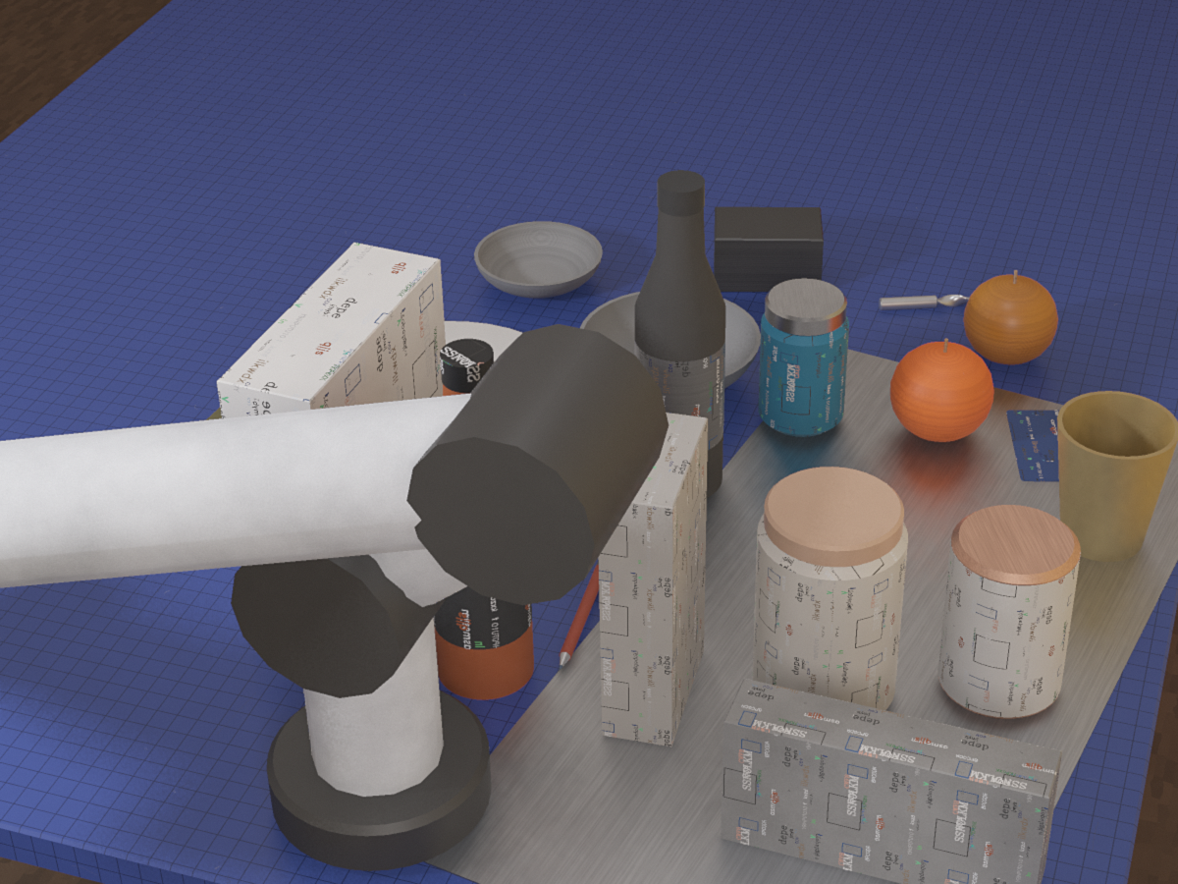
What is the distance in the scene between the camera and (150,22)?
83.66 inches

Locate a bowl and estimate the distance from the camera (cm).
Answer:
(538,258), 172.2 cm

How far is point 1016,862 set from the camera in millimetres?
1128

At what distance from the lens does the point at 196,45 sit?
2.08 m

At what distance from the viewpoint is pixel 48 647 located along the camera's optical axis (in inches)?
52.97

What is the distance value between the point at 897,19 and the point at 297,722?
1.14 metres

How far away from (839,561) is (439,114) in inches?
34.77

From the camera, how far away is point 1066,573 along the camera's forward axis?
1.22 m

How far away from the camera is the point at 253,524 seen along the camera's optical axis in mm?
1036

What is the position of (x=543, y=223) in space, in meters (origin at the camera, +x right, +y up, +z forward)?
(-0.037, 0.176, 1.725)

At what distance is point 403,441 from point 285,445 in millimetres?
59

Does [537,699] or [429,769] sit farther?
[537,699]

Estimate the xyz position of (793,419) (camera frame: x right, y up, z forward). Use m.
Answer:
(0.144, 0.016, 1.502)

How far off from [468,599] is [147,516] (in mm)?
264

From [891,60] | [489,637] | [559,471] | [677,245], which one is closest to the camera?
[559,471]

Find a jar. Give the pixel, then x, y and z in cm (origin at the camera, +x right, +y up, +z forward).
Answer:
(803, 358), at (14.8, 5.8, 147.1)

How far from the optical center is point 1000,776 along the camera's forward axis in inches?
43.64

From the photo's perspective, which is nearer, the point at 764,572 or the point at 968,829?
the point at 968,829

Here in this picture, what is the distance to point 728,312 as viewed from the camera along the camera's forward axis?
1602 millimetres
